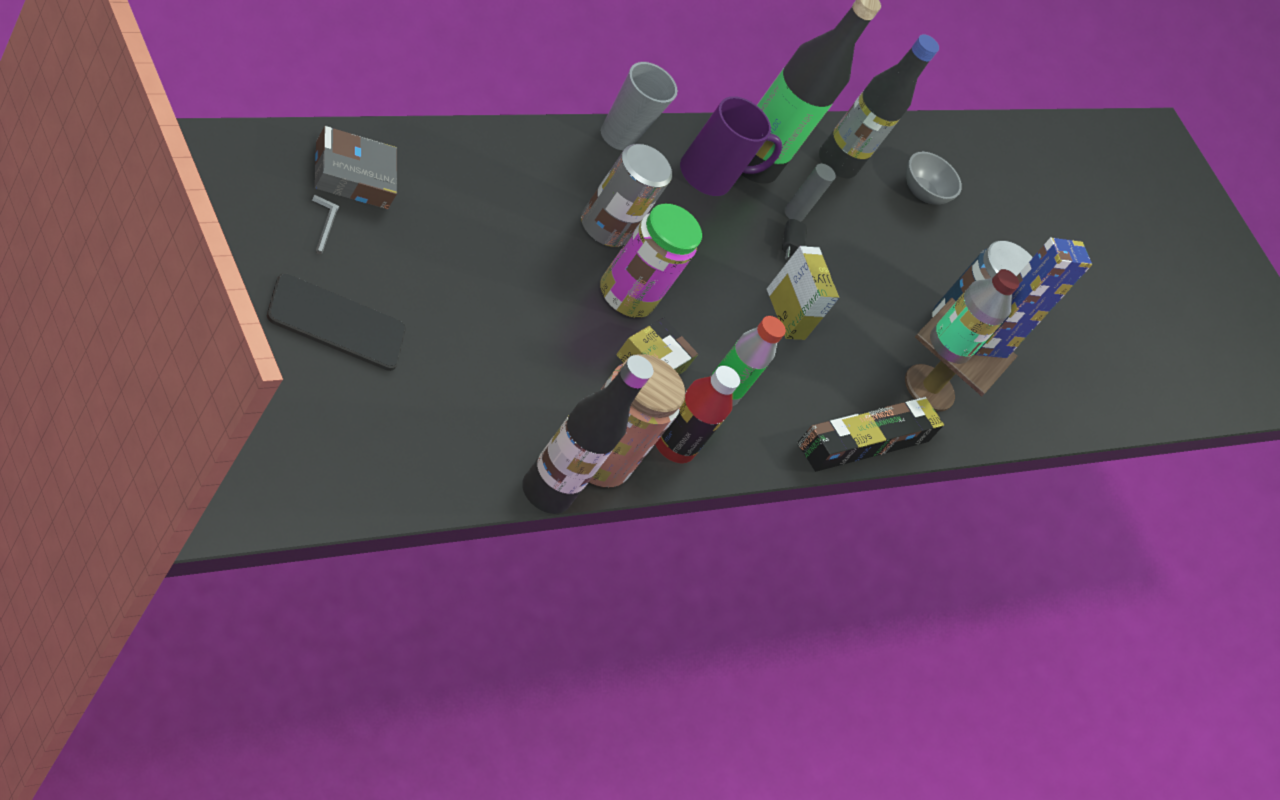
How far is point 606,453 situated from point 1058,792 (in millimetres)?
1535

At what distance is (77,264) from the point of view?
264.1 centimetres

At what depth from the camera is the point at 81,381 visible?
8.708 feet

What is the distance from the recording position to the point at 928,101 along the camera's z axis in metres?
4.975

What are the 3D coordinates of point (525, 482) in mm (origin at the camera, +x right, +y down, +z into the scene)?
(-125, 90, 2847)

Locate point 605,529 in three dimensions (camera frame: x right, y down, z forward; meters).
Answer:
(-0.052, 0.195, 3.933)

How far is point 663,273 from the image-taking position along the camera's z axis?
3028 millimetres

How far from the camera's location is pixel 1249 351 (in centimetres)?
362.4

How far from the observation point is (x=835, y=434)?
3.077 meters

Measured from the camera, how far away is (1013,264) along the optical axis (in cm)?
326.6

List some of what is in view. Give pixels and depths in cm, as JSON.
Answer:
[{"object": "cup", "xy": [638, 104], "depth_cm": 320.0}]

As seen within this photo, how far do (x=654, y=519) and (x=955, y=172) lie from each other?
2.623 feet

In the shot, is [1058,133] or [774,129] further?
[1058,133]

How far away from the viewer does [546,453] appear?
9.219 feet

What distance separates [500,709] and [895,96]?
1.018 m

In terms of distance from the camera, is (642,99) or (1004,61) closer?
(642,99)

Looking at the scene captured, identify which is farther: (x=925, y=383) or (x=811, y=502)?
(x=811, y=502)

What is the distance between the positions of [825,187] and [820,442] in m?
0.395
